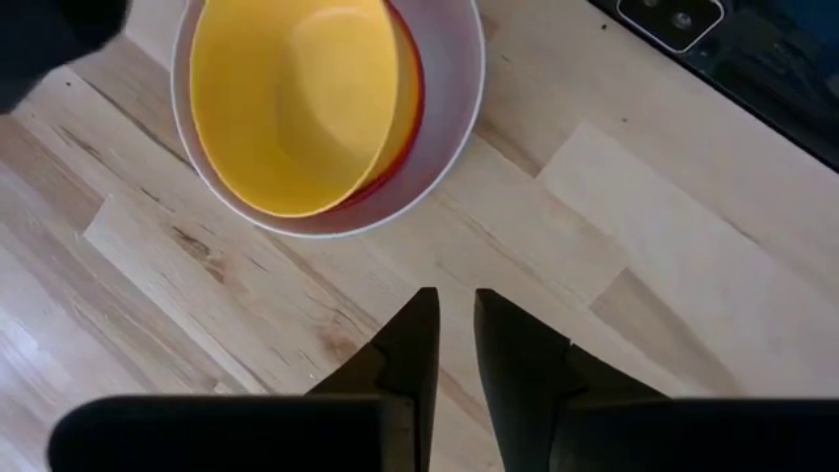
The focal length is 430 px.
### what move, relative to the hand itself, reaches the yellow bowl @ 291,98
It's 86 mm left, 49 mm up and 159 mm forward.

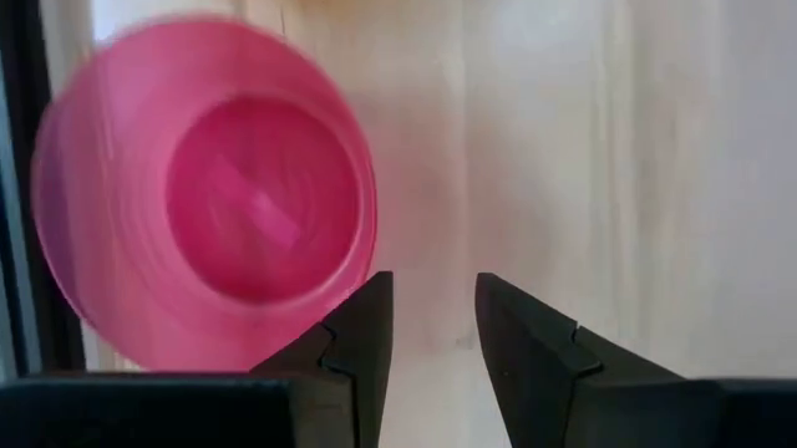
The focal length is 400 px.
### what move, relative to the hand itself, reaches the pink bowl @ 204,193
It's 96 mm left, 10 mm up and 73 mm forward.

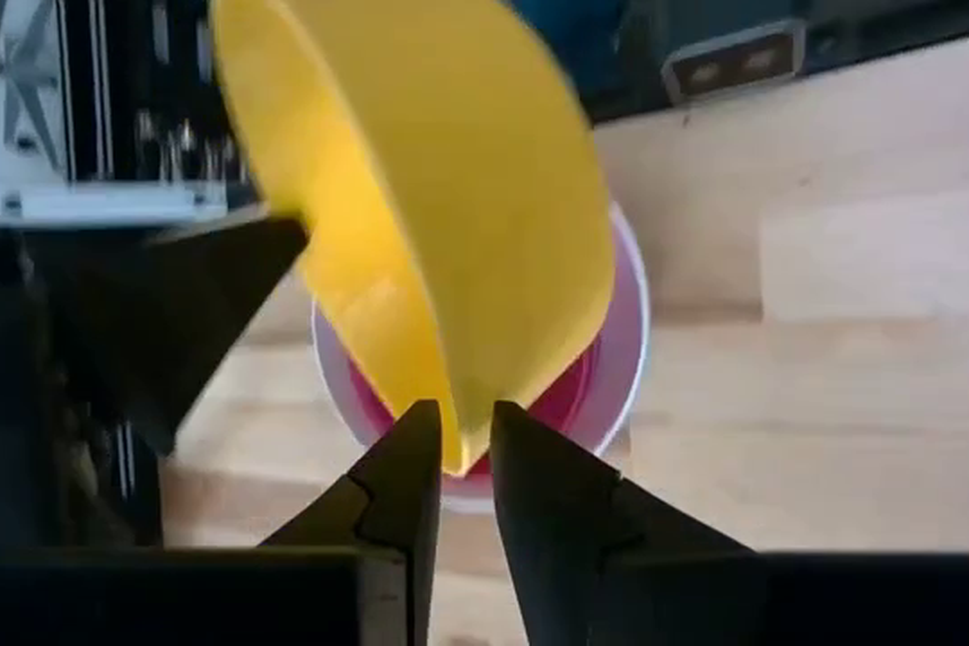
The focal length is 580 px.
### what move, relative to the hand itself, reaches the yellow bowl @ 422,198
It's 11 mm left, 43 mm up and 3 mm back.

